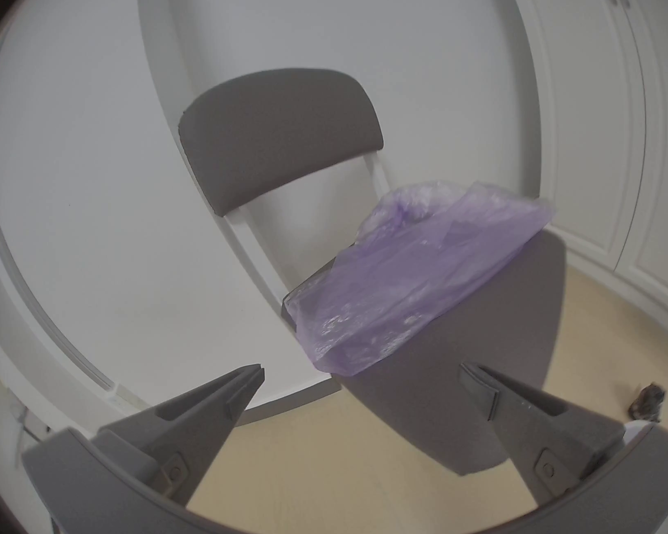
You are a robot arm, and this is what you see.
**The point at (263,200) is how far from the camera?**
59.4 centimetres

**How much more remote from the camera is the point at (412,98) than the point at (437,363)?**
36.2 centimetres

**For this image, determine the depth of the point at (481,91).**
56.0 centimetres

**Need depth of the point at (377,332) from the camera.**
19.8 centimetres

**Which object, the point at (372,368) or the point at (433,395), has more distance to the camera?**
the point at (372,368)

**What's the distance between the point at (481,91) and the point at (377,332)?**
100.3 centimetres

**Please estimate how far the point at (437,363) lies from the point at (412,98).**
75.9 centimetres

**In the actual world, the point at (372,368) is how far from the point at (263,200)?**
54.8 centimetres

